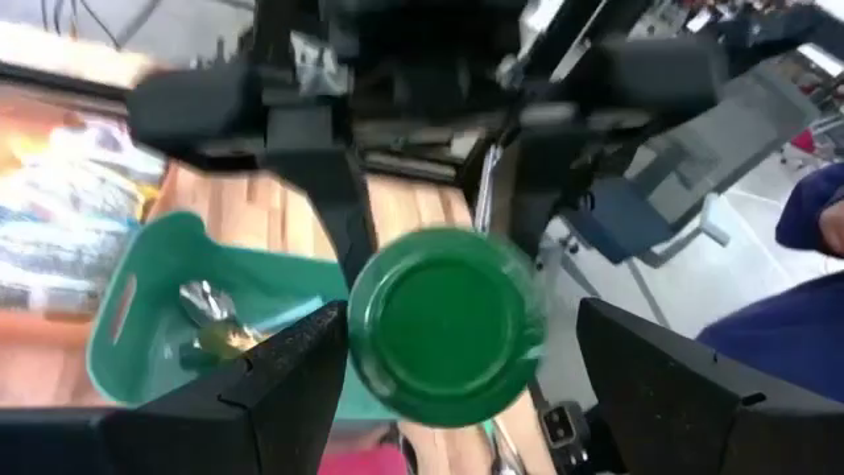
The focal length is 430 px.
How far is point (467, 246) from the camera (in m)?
0.09
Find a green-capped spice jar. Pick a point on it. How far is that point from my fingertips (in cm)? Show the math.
Where the fingertips would meet: at (465, 316), depth ≈ 11.0 cm
Green-capped spice jar: at (446, 310), depth ≈ 9.0 cm
Forward = object depth - fingertip depth = 9.0 - 11.0 = -2.0 cm
Right of the fingertips ≈ -0.6 cm
Down from the fingertips ≈ -0.5 cm
Straight-line distance = √(forward² + right² + down²) = √((-2.0)² + (-0.6)² + (-0.5)²) = 2.1 cm
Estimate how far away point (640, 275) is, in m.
2.31
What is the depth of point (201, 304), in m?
0.43
